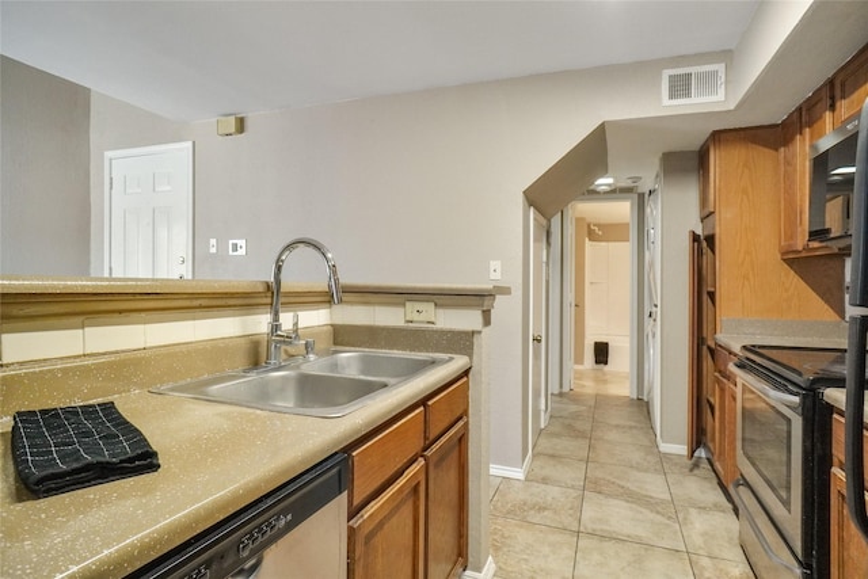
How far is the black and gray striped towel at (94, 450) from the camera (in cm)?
63.7
